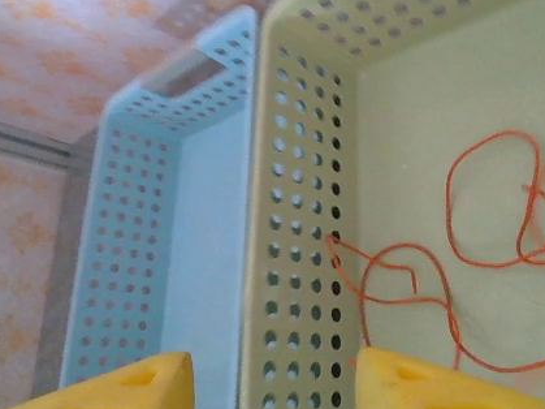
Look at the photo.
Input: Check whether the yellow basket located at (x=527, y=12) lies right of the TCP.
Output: Yes
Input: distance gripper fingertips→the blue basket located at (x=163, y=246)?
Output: About 15.0 inches
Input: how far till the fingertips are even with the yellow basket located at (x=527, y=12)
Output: About 8.2 inches
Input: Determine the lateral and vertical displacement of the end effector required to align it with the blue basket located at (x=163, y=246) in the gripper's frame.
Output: Left by 3.8 inches, then down by 7.2 inches
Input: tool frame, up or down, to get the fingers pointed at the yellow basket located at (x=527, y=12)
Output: Up
